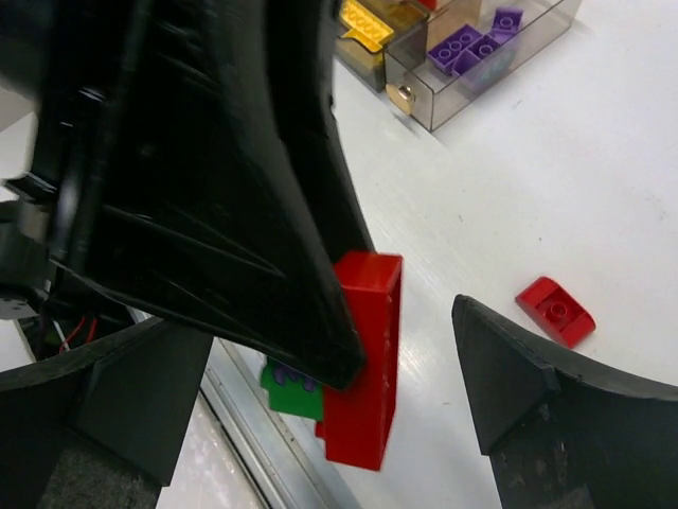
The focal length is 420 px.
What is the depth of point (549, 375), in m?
0.079
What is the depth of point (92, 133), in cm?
9.1
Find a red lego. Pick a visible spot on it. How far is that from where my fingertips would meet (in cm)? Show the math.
Where the fingertips would meet: pixel (331, 304), depth ≈ 14.9 cm
Red lego: pixel (545, 301), depth ≈ 35.8 cm
Forward = object depth - fingertip depth = 35.8 - 14.9 = 20.9 cm
Right of the fingertips ≈ 17.6 cm
Down from the fingertips ≈ 2.5 cm
Distance = sqrt(forward^2 + right^2 + down^2) = sqrt(20.9^2 + 17.6^2 + 2.5^2) = 27.4 cm
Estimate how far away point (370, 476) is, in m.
0.347
